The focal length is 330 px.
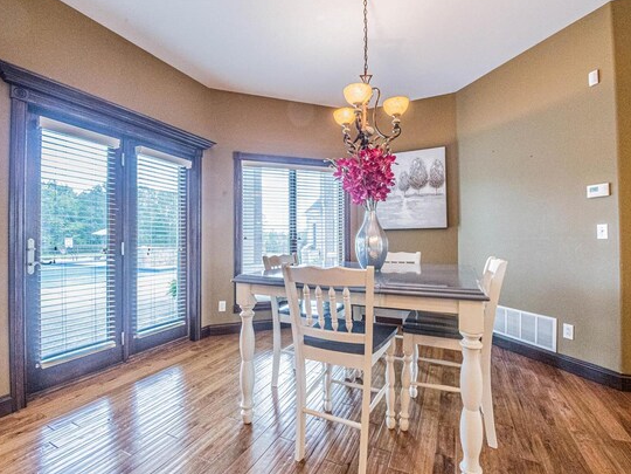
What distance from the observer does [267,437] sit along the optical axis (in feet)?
5.85

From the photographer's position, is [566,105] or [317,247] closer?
[566,105]

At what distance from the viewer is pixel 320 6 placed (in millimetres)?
2391

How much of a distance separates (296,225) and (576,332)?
9.36ft

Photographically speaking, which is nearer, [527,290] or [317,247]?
[527,290]

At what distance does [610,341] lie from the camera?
8.13 ft

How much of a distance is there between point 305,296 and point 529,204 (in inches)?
101

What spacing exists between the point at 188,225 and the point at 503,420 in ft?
10.1

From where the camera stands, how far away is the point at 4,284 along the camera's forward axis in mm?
1981

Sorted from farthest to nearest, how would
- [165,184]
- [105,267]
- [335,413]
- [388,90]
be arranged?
[388,90]
[165,184]
[105,267]
[335,413]

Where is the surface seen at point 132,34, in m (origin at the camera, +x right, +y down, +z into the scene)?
(-1.54, -1.69, 2.71)

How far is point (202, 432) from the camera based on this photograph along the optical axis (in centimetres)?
181

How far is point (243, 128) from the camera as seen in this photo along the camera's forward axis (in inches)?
151

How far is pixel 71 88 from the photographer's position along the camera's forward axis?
228cm

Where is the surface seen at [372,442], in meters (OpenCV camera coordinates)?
(0.29, 1.09, 1.74)

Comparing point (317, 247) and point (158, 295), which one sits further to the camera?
point (317, 247)

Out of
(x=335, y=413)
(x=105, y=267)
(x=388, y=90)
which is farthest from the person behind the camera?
(x=388, y=90)

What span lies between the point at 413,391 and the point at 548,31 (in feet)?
10.1

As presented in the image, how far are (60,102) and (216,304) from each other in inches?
91.3

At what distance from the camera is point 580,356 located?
2665 mm

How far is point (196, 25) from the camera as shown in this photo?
8.47ft

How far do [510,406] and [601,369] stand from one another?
3.13 feet

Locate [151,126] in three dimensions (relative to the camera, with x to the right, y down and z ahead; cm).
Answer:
(-149, -99, 292)
